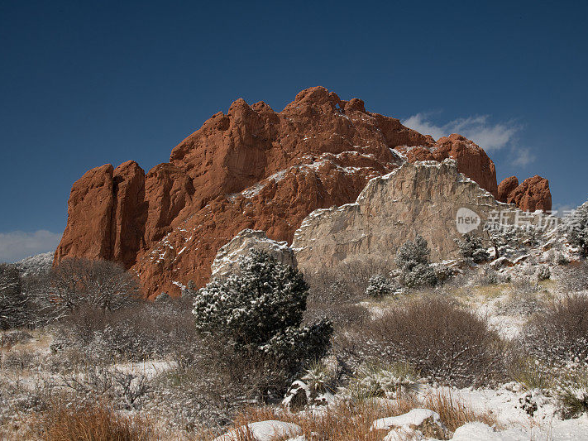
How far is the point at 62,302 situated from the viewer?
22049 millimetres

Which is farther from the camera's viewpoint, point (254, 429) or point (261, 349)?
point (261, 349)

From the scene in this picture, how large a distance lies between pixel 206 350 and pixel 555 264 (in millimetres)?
22483

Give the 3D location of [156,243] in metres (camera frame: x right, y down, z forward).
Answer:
(-21.32, 3.59, 55.63)

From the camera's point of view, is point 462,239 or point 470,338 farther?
point 462,239

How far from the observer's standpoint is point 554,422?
4.38m

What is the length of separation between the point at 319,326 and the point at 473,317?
4.22 m

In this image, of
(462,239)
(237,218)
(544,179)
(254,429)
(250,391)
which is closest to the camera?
(254,429)

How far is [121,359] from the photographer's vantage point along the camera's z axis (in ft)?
40.1

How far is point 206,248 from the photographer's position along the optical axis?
52273mm

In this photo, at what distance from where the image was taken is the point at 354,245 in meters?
38.6

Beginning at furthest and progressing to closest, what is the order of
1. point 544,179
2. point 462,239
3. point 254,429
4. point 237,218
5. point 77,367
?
point 544,179
point 237,218
point 462,239
point 77,367
point 254,429

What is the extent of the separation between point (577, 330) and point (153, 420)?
8.08m

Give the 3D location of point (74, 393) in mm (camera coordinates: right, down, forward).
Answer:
(-4266, 3357, 7010)

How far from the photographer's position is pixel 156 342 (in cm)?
1325

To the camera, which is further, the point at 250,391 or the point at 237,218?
the point at 237,218

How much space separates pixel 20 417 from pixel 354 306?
12207mm

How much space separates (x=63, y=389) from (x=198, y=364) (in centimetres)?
301

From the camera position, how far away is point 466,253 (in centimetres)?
2713

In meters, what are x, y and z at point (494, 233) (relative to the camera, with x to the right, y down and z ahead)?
(17.23, 1.13, 29.40)

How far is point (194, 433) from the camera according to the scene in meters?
5.69

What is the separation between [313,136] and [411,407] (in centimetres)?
6369

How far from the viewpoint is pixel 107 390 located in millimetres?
7059
